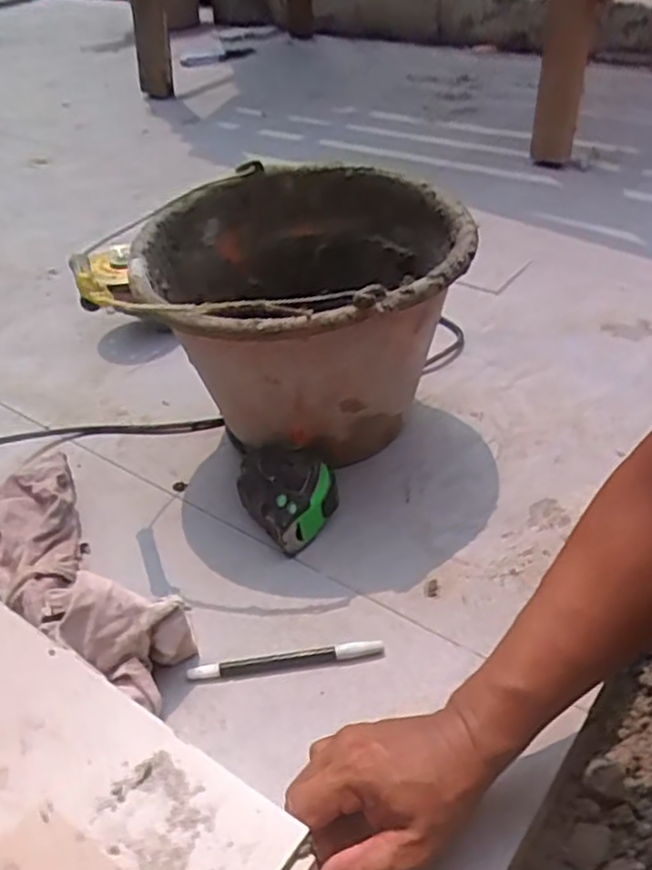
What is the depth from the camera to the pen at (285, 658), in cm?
53.3
